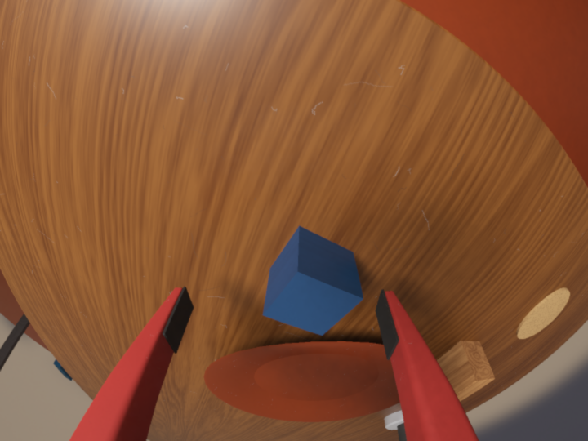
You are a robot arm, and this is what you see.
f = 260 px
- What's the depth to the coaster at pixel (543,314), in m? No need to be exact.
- 0.19 m
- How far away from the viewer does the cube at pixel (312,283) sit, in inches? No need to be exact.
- 5 in
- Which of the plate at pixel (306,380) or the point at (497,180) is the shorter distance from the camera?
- the point at (497,180)
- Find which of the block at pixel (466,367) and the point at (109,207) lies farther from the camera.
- the block at pixel (466,367)
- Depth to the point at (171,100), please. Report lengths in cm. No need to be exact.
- 11 cm
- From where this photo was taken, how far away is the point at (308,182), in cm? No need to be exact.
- 13 cm
